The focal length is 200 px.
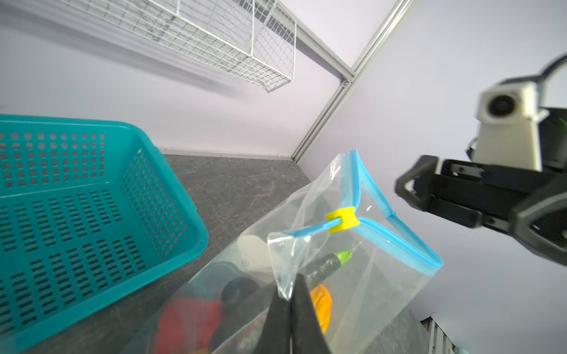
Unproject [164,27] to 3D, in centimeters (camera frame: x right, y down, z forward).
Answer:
(-14.8, -16.5, 23.9)

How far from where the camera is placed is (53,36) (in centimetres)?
29.8

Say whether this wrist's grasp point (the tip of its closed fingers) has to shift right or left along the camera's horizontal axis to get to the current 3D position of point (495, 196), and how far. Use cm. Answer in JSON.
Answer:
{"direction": "right", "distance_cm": 22.0}

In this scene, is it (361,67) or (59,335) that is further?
(361,67)

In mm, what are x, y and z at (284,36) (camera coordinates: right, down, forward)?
(-7, -320, 493)

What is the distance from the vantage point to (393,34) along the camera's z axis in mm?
681

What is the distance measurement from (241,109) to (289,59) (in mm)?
186

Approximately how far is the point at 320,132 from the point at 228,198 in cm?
51.5

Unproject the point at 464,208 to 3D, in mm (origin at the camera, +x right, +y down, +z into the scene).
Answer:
(200, 36, 224)

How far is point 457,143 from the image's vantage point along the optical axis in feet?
1.930

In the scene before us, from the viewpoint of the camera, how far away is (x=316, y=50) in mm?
556

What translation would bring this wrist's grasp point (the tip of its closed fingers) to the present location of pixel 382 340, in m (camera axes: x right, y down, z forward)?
(0.224, 0.312, 0.371)

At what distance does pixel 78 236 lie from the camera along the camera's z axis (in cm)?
28.7

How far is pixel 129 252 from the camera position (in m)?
0.306

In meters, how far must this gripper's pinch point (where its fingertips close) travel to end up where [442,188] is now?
0.254

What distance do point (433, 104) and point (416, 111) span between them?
0.047m

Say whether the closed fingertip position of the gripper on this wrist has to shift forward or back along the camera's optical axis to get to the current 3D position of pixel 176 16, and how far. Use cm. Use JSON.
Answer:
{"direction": "forward", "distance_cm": 13.0}

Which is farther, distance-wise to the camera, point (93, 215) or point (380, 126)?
point (380, 126)

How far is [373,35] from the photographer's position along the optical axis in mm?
688

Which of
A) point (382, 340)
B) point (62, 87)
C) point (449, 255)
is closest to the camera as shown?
point (62, 87)

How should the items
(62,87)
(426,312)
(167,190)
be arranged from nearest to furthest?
(167,190), (62,87), (426,312)

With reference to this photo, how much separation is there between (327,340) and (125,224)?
0.352 m

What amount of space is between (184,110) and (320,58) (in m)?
0.430

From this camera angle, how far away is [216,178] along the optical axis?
1.739ft

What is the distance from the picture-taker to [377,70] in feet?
2.349

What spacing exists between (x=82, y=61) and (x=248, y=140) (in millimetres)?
423

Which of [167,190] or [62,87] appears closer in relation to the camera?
[167,190]
